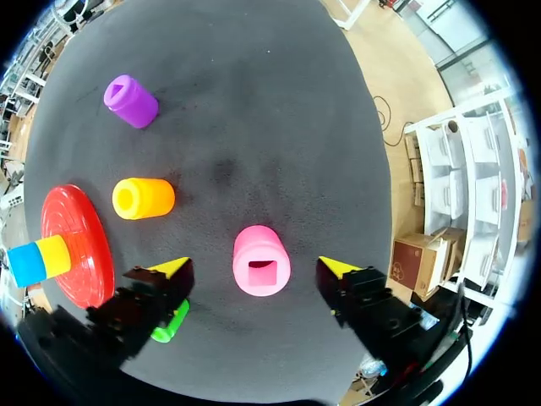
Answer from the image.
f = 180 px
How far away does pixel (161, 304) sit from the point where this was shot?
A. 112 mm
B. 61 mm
B

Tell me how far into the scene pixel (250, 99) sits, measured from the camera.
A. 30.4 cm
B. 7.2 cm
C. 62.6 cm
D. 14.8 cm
D

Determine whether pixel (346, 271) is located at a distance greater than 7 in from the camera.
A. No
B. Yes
A

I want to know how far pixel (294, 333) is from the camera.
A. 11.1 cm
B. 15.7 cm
B

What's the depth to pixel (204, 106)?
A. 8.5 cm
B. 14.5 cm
B

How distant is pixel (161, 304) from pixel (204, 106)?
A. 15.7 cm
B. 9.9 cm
A

